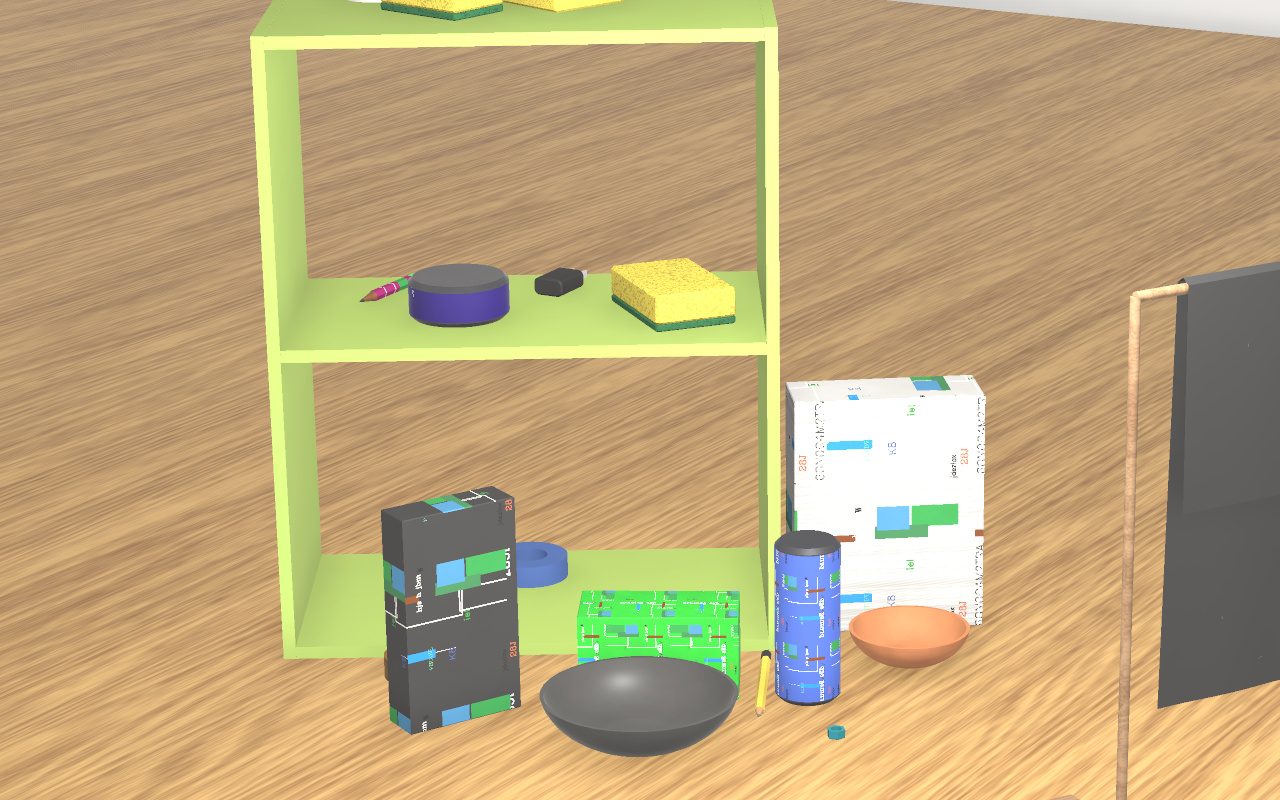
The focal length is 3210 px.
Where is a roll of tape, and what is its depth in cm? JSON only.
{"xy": [540, 564], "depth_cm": 281.5}
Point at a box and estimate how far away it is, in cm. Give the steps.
Pixel: (451, 608)
Edge pixels: (447, 495), (457, 722)
Size in the image = √((457 - 447)² + (722 - 495)²) = 227 px
Physical size ≈ 18.4 cm
Depth = focal length × physical size / size in the image = 3210 × 18.4 / 227 = 260.2 cm
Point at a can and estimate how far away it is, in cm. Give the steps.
Pixel: (458, 295)
Edge pixels: (408, 296), (508, 296)
Size in the image = 508 - 408 = 100 px
Physical size ≈ 8.3 cm
Depth = focal length × physical size / size in the image = 3210 × 8.3 / 100 = 266.4 cm
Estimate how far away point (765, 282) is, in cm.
261.5
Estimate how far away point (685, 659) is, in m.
2.579
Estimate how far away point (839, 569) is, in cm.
255.3
